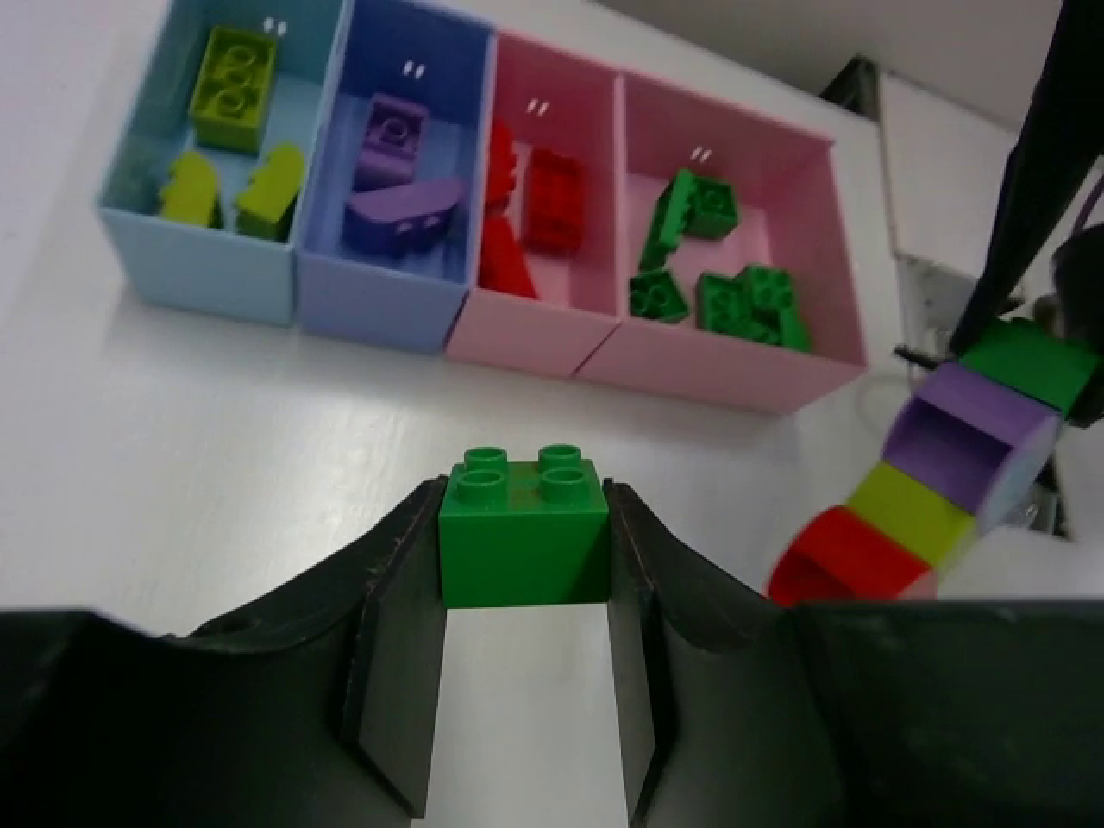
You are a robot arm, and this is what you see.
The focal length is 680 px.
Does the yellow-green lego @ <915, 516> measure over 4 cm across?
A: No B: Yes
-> A
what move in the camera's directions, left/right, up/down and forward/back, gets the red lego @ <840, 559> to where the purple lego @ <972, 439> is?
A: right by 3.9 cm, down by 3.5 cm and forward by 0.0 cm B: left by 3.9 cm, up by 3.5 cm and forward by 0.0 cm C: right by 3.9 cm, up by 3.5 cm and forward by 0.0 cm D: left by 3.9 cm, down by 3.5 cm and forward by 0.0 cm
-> C
